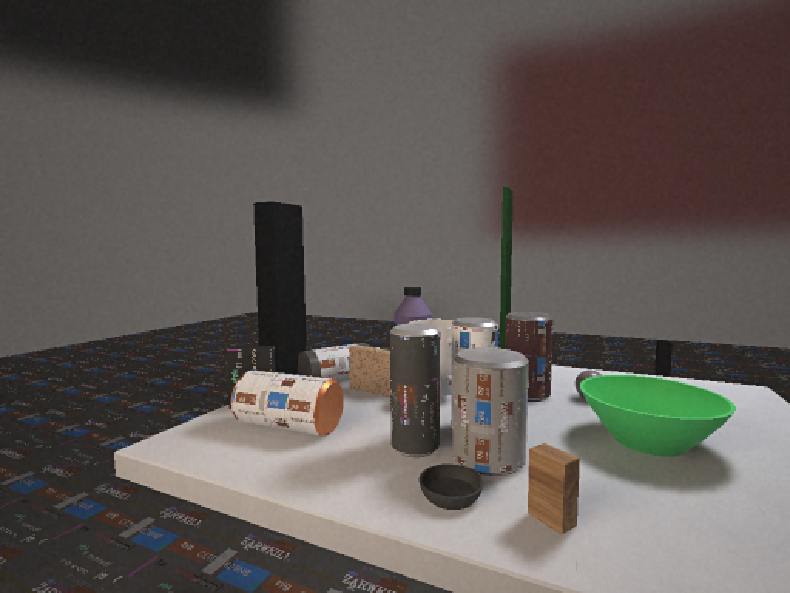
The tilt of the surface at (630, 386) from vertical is 31 deg.
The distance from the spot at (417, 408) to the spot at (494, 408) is 8.0 cm.
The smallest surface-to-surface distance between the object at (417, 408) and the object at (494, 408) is 1.5 cm.
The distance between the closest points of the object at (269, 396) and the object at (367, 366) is 11.1 cm.
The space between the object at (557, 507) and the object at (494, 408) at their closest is 5.0 cm.
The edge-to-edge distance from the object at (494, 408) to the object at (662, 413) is 8.3 cm.
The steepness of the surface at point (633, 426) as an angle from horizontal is 56 deg.
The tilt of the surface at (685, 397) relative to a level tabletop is 59 deg.
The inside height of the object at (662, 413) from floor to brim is 4.9 cm.
